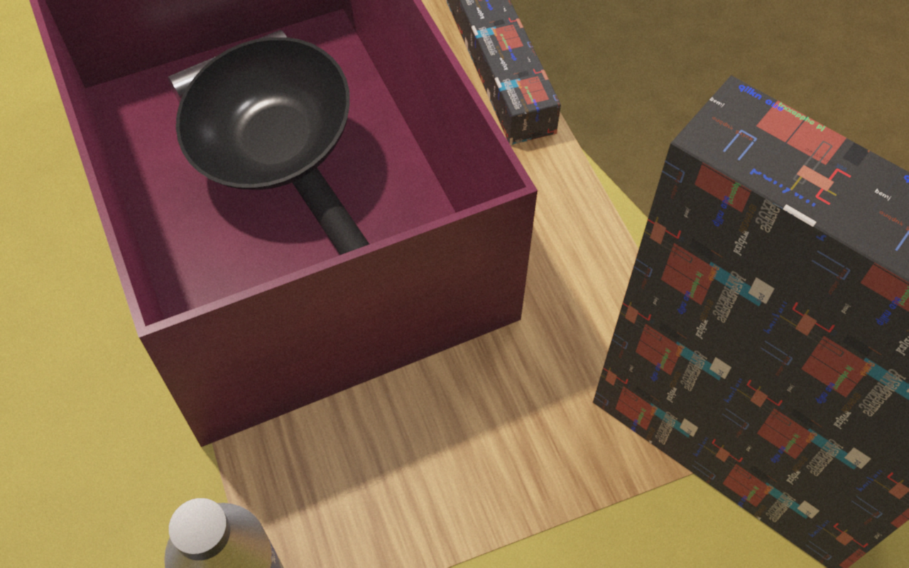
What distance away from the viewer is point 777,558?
2.242 feet

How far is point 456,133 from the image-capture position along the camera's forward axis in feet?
2.43

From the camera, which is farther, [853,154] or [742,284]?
[742,284]

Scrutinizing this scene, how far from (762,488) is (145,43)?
25.04 inches

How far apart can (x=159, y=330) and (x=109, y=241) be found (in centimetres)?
7.4

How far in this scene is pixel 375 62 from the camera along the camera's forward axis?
90.5 cm

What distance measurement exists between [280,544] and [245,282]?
0.705ft

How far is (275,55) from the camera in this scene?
835 mm

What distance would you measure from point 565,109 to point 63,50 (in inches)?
54.20

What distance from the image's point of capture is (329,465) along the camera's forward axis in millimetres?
715

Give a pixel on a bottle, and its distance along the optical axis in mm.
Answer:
(217, 538), 522 mm

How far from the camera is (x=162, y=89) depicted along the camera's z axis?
89.6 centimetres

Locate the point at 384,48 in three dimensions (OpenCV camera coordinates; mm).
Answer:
(-60, -203, 854)

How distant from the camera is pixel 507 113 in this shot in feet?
2.78

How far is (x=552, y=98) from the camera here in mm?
845

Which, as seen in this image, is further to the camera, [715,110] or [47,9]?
[47,9]

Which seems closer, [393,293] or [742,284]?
[742,284]

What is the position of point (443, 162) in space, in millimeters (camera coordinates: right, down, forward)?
(-9, -99, 807)
